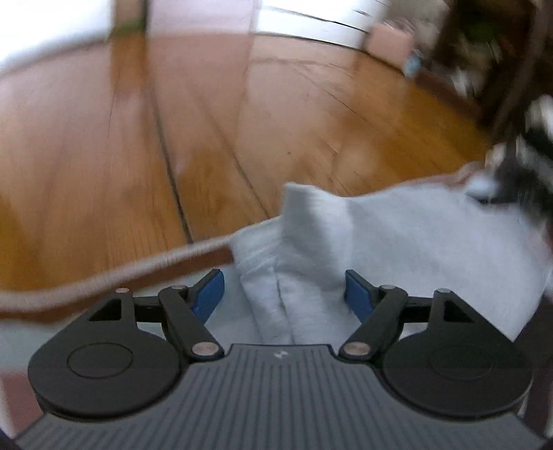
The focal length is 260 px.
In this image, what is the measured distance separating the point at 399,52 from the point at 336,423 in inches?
54.24

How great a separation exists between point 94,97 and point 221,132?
0.267 metres

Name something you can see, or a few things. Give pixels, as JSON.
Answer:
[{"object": "light grey garment", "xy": [380, 242]}]

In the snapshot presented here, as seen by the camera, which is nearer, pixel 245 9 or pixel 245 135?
pixel 245 135

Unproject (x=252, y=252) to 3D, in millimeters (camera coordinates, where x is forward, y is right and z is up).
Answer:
(170, -17, -24)

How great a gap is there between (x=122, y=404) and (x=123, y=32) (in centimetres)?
117.1

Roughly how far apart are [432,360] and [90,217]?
0.833 feet

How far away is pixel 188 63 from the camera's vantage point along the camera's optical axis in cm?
48.8

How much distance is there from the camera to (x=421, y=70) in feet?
2.806

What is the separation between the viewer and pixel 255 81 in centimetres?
45.9

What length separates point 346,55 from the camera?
92.2 centimetres

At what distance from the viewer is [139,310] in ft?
0.255

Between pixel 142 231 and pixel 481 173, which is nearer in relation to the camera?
pixel 142 231

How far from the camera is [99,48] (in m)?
0.568

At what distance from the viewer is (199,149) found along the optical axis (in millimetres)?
283

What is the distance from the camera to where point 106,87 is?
0.361 m

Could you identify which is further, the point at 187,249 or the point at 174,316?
the point at 187,249

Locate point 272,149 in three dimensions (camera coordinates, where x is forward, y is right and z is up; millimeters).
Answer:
(307, -7, 81)
